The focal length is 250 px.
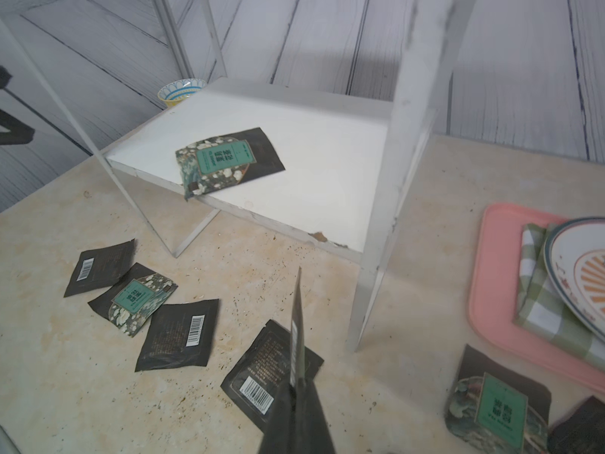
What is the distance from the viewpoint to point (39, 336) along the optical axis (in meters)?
0.31

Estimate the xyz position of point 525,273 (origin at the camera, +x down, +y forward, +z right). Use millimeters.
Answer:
(52, 305, 264)

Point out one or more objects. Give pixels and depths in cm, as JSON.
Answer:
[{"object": "thin black sachet", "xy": [265, 368], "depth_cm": 26.4}]

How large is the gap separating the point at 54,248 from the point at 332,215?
477 millimetres

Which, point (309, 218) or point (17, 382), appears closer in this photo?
point (309, 218)

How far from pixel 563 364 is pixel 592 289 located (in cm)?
9.0

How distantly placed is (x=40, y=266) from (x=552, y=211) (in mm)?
764

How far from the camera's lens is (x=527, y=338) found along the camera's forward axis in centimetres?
26.6

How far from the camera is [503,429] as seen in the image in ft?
0.72

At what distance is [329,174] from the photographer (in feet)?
0.66

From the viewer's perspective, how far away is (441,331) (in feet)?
0.92

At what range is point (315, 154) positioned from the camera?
21.7 centimetres

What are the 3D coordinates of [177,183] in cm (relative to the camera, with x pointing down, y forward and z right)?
(-3.3, 21.4, -10.6)

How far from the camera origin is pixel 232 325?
11.81 inches

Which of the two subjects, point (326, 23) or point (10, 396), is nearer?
point (10, 396)

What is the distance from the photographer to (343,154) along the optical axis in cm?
21.5

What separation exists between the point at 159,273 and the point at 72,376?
137 millimetres

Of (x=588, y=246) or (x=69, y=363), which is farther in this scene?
(x=588, y=246)
